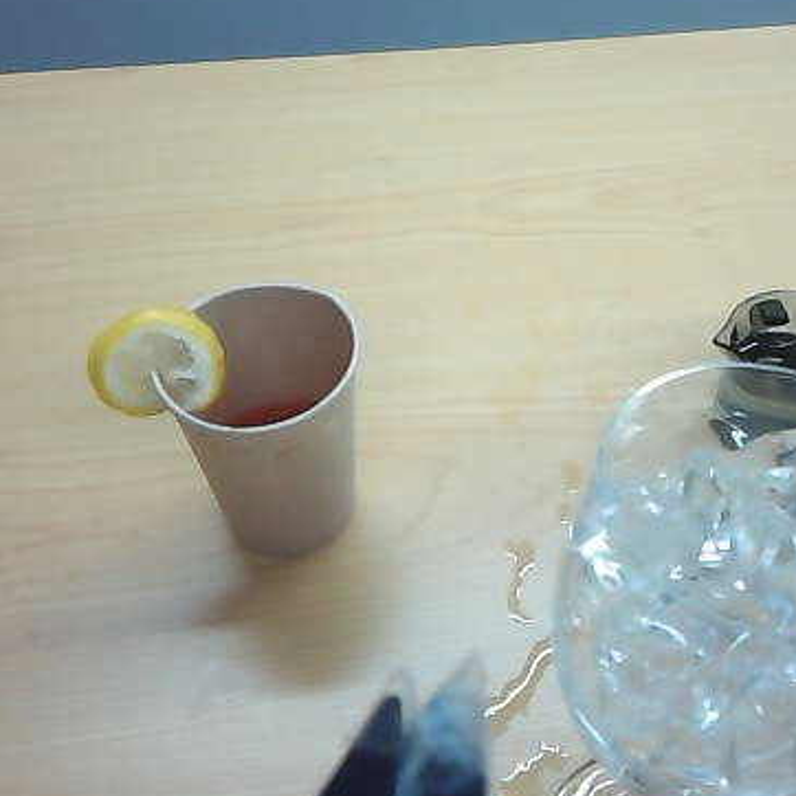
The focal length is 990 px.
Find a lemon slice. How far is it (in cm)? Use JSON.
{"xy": [166, 341], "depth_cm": 35.3}
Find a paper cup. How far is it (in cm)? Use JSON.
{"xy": [273, 445], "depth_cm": 34.3}
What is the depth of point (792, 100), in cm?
66.5
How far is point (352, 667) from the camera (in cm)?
37.3
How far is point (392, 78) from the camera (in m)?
0.678
